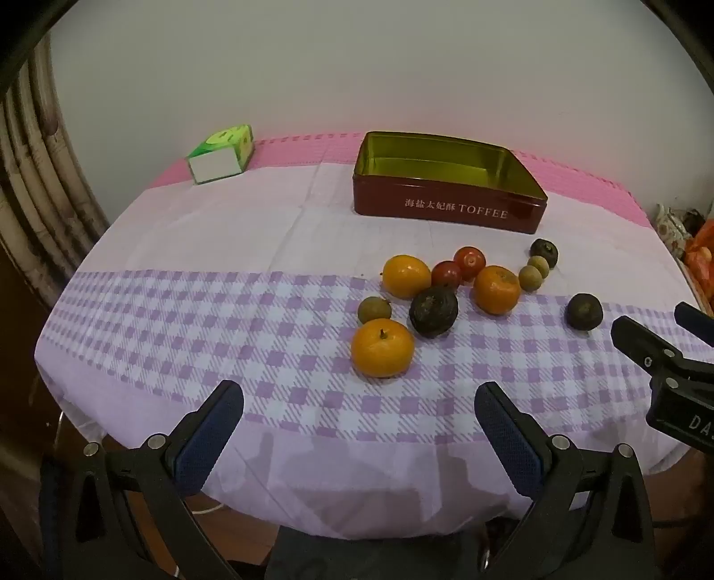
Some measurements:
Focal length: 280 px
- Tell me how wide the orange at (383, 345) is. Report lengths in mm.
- 41 millimetres.
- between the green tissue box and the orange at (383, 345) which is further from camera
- The green tissue box.
